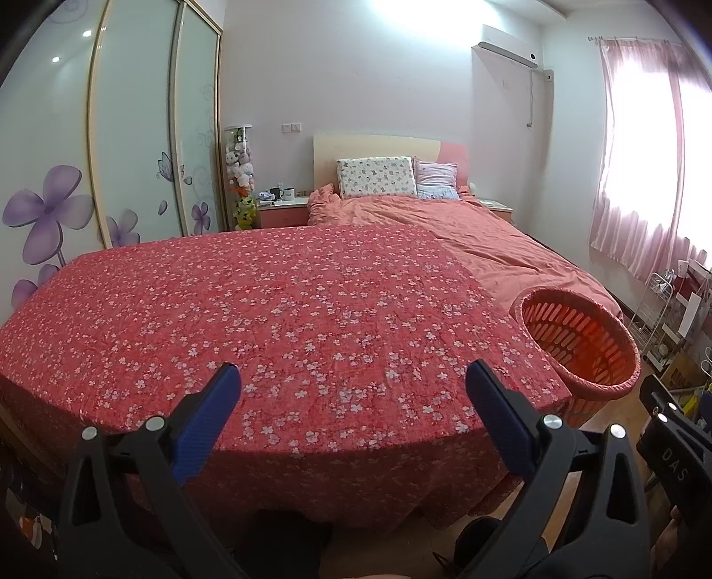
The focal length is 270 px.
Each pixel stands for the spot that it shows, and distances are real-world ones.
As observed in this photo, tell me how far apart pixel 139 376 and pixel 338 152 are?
2298 mm

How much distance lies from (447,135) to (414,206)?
1.04m

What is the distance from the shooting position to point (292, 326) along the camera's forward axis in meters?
0.33

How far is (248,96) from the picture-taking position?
1812 millimetres

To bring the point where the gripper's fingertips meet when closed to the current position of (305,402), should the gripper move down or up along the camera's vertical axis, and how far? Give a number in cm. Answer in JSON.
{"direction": "down", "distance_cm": 6.6}

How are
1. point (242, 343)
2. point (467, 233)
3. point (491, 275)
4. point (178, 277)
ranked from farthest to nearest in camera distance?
point (467, 233) → point (491, 275) → point (178, 277) → point (242, 343)

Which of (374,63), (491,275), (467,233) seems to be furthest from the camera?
(374,63)

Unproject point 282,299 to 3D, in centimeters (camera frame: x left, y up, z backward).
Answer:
(10.2, -1.1, -38.1)

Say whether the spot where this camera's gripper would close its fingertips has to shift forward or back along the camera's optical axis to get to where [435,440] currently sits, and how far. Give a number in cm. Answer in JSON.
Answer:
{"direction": "forward", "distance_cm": 7.1}

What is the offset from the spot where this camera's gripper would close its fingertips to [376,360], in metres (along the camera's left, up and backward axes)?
(-0.023, -0.037, -0.153)

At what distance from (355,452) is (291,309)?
213mm

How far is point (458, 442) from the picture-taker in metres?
0.21

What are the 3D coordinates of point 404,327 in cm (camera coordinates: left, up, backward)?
(-6.1, -4.4, -33.3)

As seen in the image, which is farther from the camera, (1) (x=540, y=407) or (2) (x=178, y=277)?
(2) (x=178, y=277)

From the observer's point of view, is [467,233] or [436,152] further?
[436,152]

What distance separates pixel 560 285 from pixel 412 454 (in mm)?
1115

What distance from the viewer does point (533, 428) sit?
0.212 feet

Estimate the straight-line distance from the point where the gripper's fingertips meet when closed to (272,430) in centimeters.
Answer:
13.0

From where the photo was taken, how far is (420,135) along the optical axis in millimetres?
2208

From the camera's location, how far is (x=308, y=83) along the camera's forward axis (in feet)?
6.07

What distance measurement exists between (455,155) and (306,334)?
8.485ft

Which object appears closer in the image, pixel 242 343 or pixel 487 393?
pixel 487 393

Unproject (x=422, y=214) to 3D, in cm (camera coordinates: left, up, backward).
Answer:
(-46.6, 53.4, -179.1)

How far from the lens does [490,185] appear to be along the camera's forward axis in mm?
2536

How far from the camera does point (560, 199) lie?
7.353 ft

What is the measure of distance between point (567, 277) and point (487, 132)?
2.03m

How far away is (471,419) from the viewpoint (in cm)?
21.4
